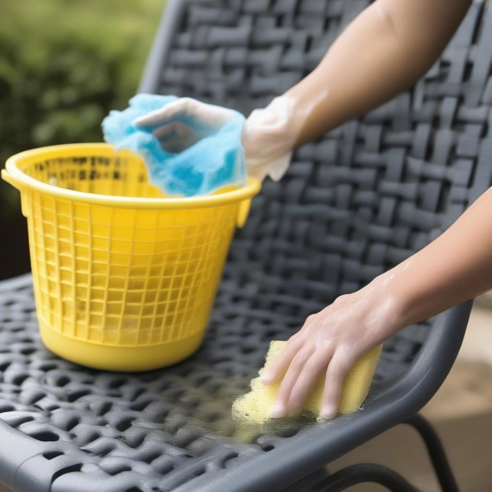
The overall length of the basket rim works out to 23.8cm.
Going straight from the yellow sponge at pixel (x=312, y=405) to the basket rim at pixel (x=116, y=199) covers 25.4cm.
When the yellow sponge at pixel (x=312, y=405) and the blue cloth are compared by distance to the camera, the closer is the yellow sponge.
